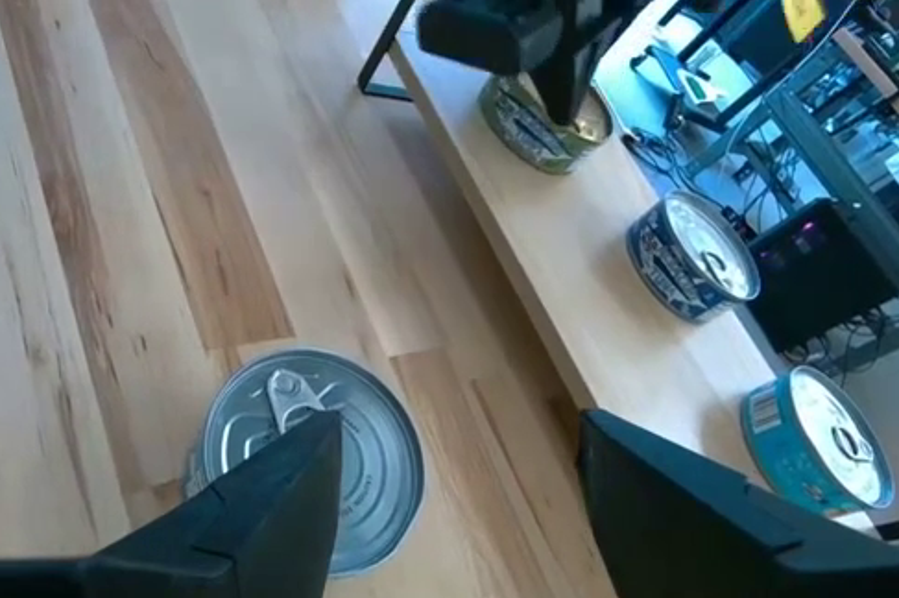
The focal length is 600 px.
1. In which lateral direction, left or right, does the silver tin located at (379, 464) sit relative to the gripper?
left
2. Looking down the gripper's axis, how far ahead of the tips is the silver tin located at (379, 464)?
4.0 in
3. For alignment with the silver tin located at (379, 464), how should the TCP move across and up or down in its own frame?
0.9 in to the left, 2.9 in down
